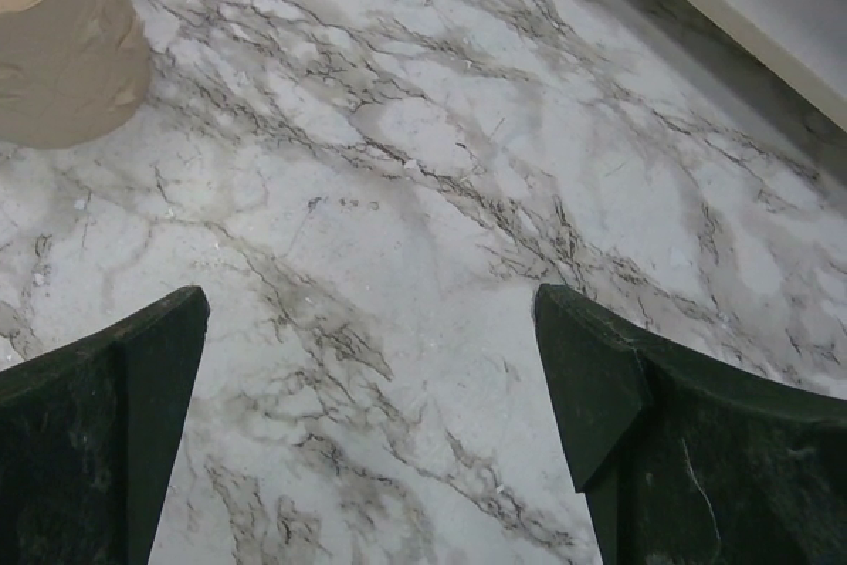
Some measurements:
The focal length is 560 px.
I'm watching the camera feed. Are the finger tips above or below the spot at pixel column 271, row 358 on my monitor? Above
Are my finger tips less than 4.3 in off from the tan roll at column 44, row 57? No
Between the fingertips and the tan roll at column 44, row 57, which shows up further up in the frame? The tan roll at column 44, row 57
